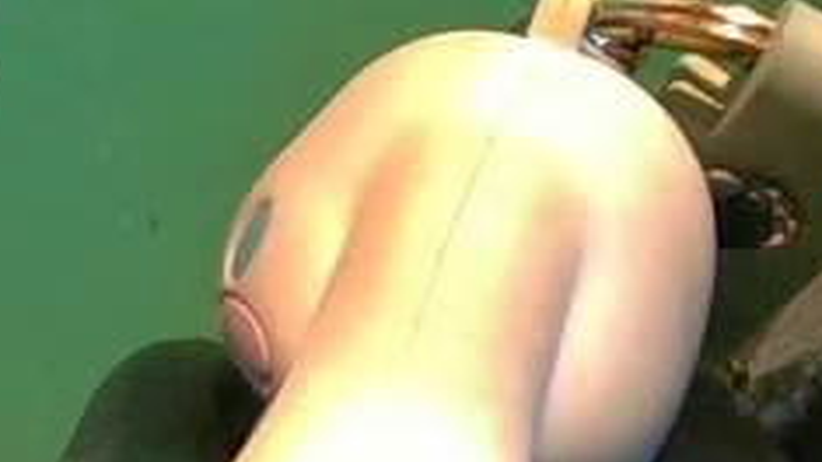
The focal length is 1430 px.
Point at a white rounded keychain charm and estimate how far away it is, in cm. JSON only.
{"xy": [463, 379], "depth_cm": 6.9}
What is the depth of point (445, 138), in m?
0.075
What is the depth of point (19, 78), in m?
0.228
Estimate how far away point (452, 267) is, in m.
0.071
